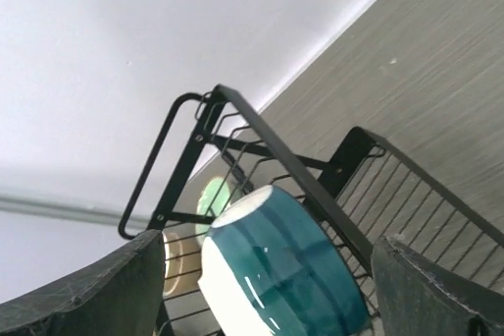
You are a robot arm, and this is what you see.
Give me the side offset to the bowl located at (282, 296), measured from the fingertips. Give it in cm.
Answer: 0.6 cm to the right
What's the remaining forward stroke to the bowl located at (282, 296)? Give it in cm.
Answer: 0.9 cm
